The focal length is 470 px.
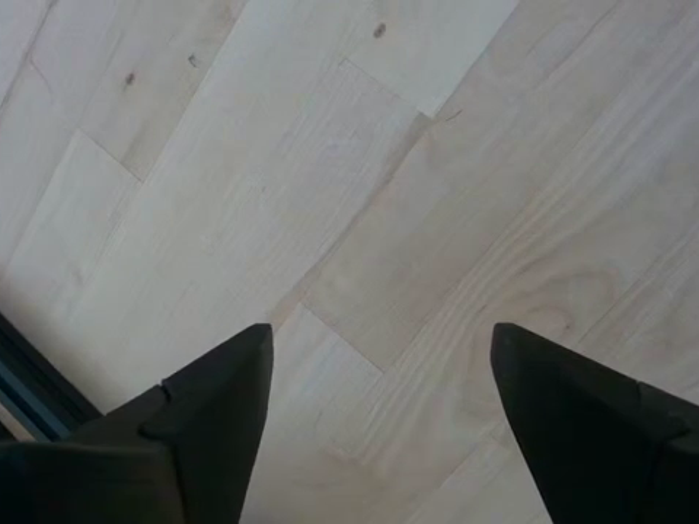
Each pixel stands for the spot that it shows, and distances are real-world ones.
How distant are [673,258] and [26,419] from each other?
0.945ft

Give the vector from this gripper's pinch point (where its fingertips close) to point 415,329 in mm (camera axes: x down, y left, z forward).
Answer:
(7, -18, 80)

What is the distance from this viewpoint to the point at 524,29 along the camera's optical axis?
16.8 centimetres

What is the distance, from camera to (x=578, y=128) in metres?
0.166

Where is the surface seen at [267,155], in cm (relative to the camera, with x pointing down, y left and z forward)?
(-4.5, 3.5, 20.0)

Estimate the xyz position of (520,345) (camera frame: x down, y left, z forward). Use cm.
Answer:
(1.6, -3.3, 9.2)

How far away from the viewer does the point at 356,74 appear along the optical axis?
18.6 cm

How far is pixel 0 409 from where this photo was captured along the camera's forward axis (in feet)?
0.822

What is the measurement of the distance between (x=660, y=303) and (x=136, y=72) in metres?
0.235

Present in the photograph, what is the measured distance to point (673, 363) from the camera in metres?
0.165

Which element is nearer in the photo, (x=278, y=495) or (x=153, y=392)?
(x=153, y=392)

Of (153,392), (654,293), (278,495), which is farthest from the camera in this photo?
(278,495)

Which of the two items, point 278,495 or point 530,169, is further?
point 278,495

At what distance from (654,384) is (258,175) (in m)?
0.172

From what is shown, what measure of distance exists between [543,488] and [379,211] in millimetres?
123

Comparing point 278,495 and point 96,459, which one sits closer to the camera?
point 96,459

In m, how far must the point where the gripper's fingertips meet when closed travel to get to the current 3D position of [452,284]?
0.082

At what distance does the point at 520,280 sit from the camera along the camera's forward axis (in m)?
0.177

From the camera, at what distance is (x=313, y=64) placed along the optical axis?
190 mm

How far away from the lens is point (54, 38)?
22.4 centimetres

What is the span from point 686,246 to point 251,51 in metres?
0.181

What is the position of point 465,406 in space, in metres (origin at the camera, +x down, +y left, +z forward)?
(0.058, -0.046, 0.187)

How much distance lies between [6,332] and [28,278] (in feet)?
0.103

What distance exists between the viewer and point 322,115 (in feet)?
0.629

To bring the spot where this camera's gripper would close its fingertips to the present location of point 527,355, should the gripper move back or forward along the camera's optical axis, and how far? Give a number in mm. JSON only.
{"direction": "back", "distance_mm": 21}

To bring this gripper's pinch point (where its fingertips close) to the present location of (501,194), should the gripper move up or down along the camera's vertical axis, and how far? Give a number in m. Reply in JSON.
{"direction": "up", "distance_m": 0.045}

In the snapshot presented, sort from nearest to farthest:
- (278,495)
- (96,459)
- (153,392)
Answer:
(96,459) → (153,392) → (278,495)
